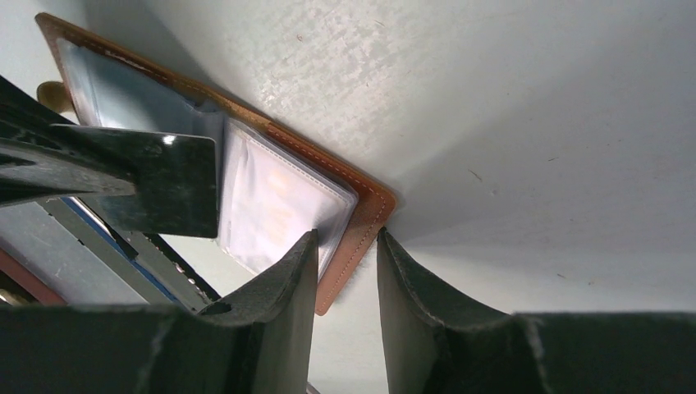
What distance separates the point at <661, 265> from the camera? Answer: approx. 10.4 cm
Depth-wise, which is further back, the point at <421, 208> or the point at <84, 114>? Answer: the point at <84, 114>
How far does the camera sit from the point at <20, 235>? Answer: approx. 42.7 cm
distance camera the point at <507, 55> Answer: approx. 8.8 cm
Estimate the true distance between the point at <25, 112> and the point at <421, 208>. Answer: approx. 13.9 cm
